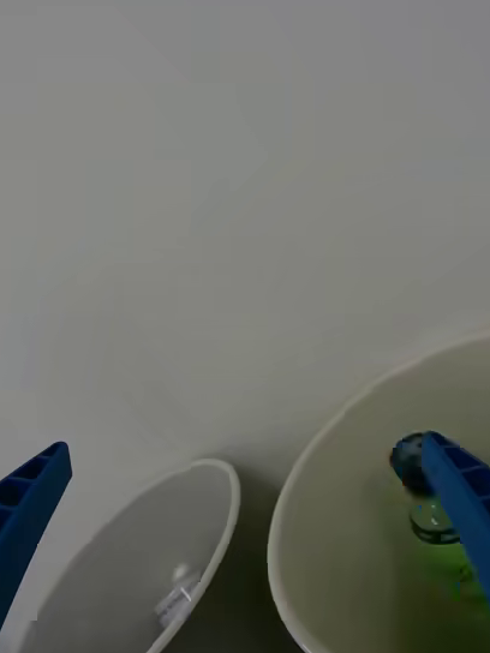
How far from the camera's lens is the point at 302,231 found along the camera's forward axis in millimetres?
299

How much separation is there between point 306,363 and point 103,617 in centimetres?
28.8

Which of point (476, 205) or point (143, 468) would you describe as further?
point (143, 468)

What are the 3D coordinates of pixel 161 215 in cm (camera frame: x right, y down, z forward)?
(-5.9, -7.9, 33.3)

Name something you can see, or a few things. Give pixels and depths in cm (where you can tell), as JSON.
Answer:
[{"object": "gray bin", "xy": [141, 583], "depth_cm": 43.5}, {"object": "light green bin", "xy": [357, 601], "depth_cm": 26.1}, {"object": "green bottle", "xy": [423, 495]}]

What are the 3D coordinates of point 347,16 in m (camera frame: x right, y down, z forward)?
(0.055, -0.167, 0.247)

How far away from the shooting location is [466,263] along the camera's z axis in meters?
0.27

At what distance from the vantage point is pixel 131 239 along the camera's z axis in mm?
349

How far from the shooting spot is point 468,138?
24.5 centimetres

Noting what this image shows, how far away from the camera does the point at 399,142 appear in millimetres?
256

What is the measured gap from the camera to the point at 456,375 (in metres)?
0.29

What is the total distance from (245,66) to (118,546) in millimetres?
408

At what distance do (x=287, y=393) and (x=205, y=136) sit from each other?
0.19 meters

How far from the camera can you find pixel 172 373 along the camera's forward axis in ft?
1.24

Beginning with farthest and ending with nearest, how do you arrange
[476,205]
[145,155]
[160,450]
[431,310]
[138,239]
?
[160,450]
[138,239]
[145,155]
[431,310]
[476,205]

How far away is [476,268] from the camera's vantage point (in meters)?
0.27

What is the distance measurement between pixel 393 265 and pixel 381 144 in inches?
2.81

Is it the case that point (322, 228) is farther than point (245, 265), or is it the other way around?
point (245, 265)
